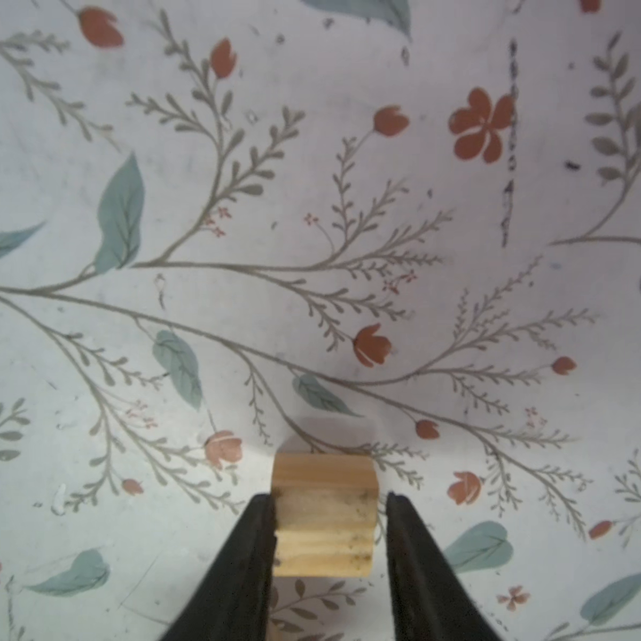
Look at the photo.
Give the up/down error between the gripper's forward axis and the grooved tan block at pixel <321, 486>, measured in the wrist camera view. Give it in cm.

0.7 up

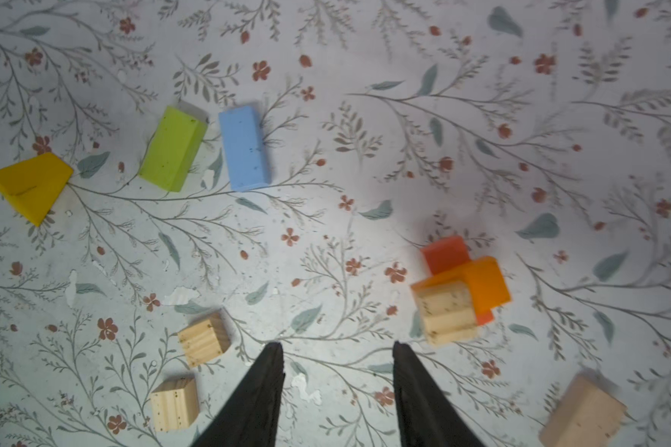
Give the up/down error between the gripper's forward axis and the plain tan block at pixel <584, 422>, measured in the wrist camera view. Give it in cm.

13.1 down

